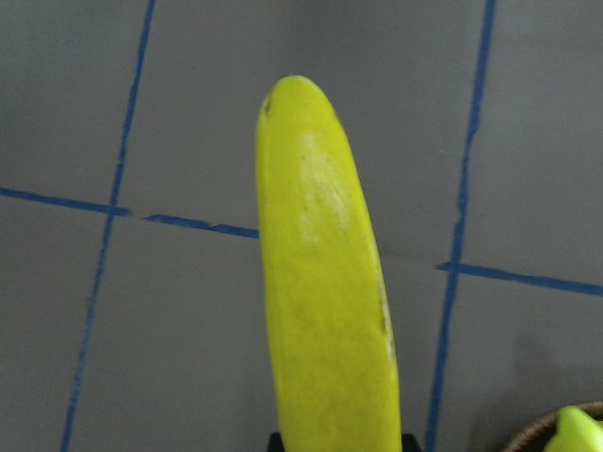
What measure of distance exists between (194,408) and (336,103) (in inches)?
14.64

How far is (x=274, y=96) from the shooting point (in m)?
0.155

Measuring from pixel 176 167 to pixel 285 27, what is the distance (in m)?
0.206

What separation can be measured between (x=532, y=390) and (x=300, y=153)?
399 mm

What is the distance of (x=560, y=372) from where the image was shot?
1.352 feet

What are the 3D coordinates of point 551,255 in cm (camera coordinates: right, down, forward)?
(24.3, 3.0, 42.4)

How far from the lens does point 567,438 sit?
1.050ft

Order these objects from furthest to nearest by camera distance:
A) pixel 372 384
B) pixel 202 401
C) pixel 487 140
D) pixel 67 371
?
pixel 67 371, pixel 202 401, pixel 487 140, pixel 372 384

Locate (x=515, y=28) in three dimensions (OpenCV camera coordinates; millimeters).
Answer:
(223, -205, 454)

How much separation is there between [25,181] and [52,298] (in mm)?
155

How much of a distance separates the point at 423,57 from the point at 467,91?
6.0 cm

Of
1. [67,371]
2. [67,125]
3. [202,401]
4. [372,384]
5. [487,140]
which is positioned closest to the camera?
[372,384]

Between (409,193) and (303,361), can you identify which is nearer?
(303,361)

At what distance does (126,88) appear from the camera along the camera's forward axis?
53.9cm

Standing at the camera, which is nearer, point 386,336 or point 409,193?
point 386,336

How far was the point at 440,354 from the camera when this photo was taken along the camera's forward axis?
0.435m

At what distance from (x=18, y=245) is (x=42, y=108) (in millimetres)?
178

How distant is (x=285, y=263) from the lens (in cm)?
12.9

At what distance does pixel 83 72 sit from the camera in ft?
1.819

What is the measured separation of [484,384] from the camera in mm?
424

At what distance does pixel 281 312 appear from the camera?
0.421ft

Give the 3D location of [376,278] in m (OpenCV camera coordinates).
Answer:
(0.022, 0.016, 0.130)

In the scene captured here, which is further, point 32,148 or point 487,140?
point 32,148
